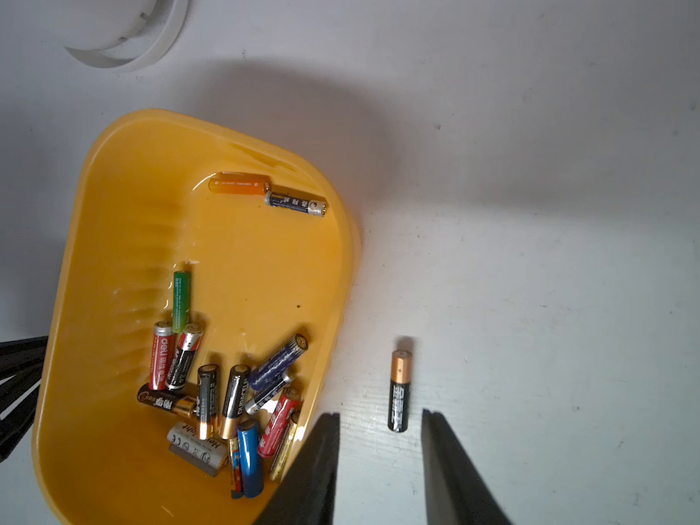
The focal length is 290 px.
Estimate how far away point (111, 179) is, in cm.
17.3
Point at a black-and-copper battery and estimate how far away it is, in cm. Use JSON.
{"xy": [401, 356], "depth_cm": 19.1}
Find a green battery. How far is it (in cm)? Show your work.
Position in the image: (182, 276)
Edges: (180, 333), (182, 271)
Size in pixels = √((182 − 180)² + (333 − 271)²) = 62 px
Real size ≈ 4.4 cm
Depth = focal length × real size ÷ size in pixels = 290 × 4.4 ÷ 62 = 20.6 cm
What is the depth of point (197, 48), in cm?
21.6
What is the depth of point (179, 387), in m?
0.225
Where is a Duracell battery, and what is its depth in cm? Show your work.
Position in the image: (208, 370)
Edges: (208, 364), (208, 438)
Size in pixels = 438 − 364 = 74 px
Real size ≈ 5.2 cm
Depth = focal length × real size ÷ size in pixels = 290 × 5.2 ÷ 74 = 20.4 cm
